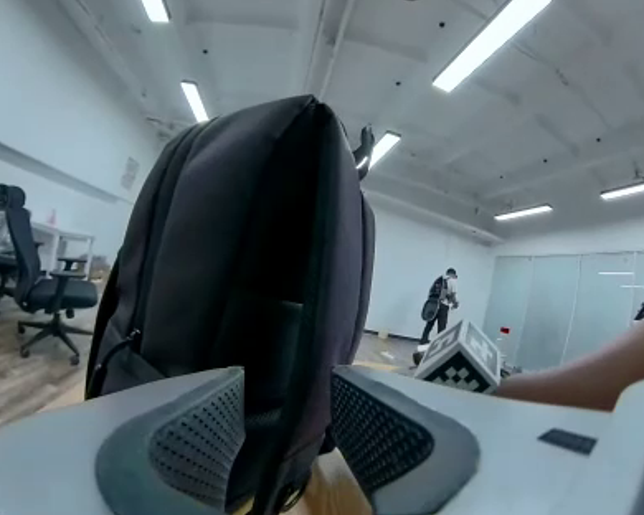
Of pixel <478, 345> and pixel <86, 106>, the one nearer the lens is pixel <478, 345>.
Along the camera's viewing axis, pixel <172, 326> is 5.3 inches out.
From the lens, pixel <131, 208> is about 156.8 inches away.
